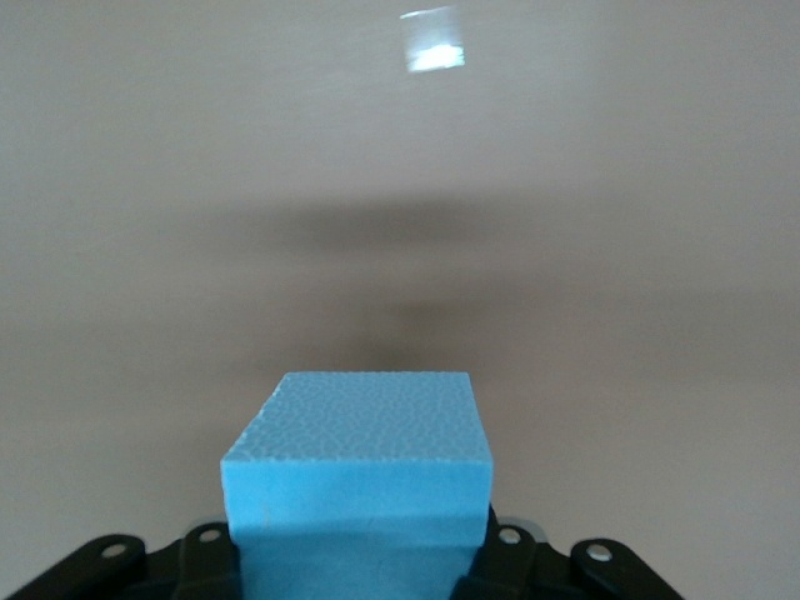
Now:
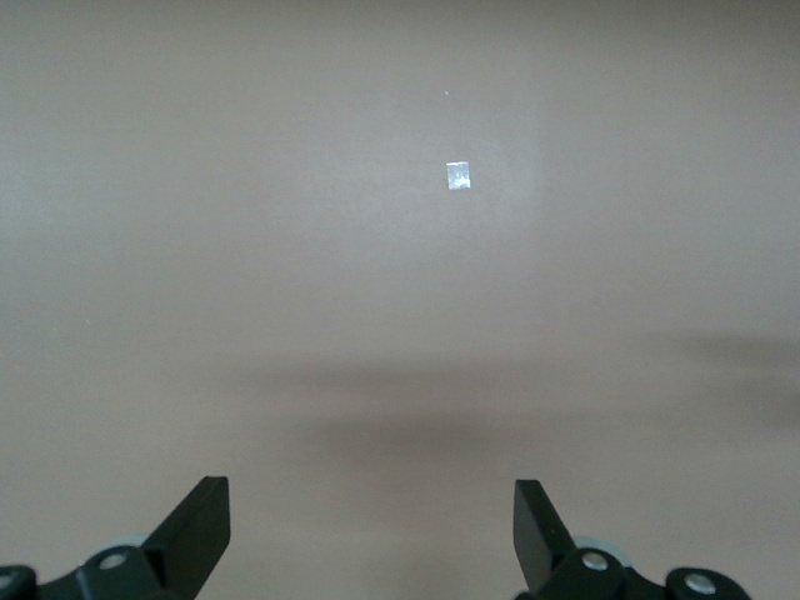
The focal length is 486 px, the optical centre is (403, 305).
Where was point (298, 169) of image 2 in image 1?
[90, 53]
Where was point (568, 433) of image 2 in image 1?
[636, 504]
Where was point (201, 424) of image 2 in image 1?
[30, 522]
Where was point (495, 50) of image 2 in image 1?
out of view
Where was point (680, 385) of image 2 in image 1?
out of view
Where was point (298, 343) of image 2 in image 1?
[164, 392]
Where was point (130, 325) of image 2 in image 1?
out of view
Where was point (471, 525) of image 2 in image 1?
out of view
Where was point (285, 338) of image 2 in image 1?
[140, 385]
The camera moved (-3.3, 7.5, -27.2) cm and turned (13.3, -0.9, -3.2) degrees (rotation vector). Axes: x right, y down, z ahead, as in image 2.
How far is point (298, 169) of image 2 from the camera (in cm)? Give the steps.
In image 1: (90, 53)
Lens distortion: small
Without the rotation = (90, 53) rotated by (-13.3, 0.9, 3.2) degrees = (138, 170)
Shift in x = 138 - 298 = -160 px
Pixels from centre = 138 - 403 = -265 px
Depth = (focal length × move right - pixels from centre × move ahead) / shift = (486 × (-3.3) - (-265) × (-27.2)) / (-160) = (-1603.8 - 7208) / (-160) = -8811.8 / (-160) = 55.1 cm
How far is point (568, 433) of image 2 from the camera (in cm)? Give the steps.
In image 1: (636, 504)
Lens distortion: small
Without the rotation = (636, 504) rotated by (-13.3, 0.9, 3.2) degrees = (663, 671)
Shift in y = 671 - 433 = 238 px
Pixels from centre = 671 - 305 = 366 px
Depth = (focal length × move down - pixels from centre × move ahead) / shift = (486 × 7.5 - 366 × (-27.2)) / 238 = (3645 - (-9955.2)) / 238 = 13600.2 / 238 = 57.1 cm
